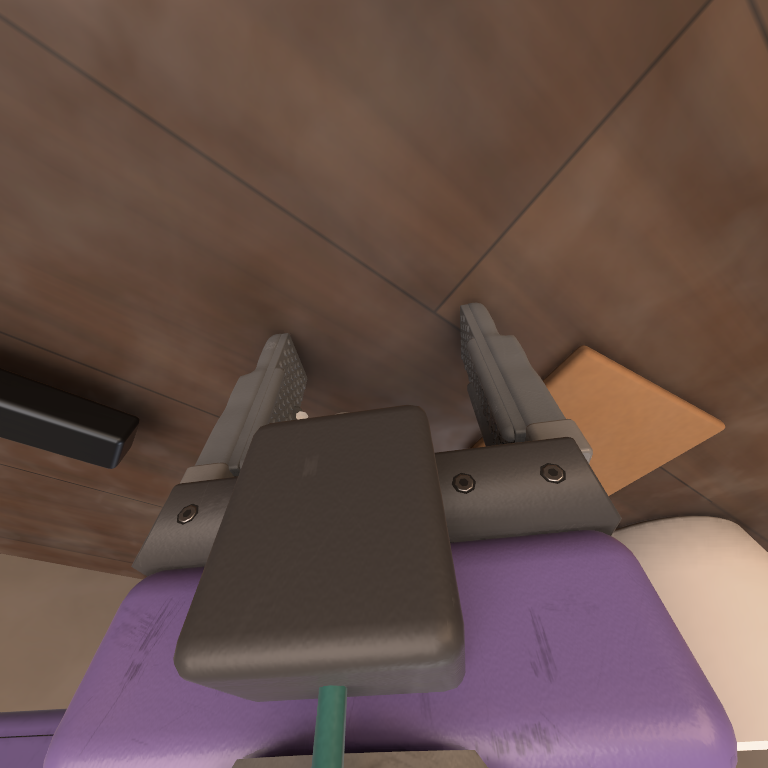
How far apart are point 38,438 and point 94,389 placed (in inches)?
1.23

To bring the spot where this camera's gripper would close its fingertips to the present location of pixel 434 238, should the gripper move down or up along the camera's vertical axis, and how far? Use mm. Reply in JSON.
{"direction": "up", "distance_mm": 37}

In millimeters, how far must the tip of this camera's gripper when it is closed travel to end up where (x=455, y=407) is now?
61

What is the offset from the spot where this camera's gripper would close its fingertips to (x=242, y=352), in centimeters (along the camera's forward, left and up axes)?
(0.1, 6.6, -0.4)

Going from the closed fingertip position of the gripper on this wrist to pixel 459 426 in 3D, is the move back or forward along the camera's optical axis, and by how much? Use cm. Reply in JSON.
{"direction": "forward", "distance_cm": 3.9}

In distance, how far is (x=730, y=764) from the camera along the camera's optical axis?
0.038 m

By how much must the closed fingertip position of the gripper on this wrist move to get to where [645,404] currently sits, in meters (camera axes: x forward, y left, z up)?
(0.019, -0.144, -0.030)

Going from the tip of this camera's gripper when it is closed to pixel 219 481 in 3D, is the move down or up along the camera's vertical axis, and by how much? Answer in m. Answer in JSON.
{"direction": "down", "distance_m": 0.043}

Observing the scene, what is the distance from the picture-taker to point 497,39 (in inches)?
3.64

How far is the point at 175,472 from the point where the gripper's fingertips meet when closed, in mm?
169

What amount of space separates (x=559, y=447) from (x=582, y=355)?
106mm

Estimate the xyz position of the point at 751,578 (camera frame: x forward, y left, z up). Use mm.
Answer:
(226, -254, -135)

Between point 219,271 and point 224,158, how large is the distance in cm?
4.0

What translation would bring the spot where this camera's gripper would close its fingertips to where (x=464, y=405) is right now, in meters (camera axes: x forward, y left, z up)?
(0.028, -0.048, -0.031)

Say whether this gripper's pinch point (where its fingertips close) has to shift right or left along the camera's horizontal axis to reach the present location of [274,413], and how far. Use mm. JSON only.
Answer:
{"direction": "left", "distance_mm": 39}

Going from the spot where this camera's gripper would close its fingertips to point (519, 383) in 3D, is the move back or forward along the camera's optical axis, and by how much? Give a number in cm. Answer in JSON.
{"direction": "back", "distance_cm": 5.7}

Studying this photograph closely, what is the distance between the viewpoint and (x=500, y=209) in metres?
0.120

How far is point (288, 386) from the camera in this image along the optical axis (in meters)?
0.140

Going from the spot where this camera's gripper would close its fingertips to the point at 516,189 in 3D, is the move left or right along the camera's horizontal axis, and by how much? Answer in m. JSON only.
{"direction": "right", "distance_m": 0.050}

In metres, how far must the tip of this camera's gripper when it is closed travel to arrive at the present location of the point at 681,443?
0.196
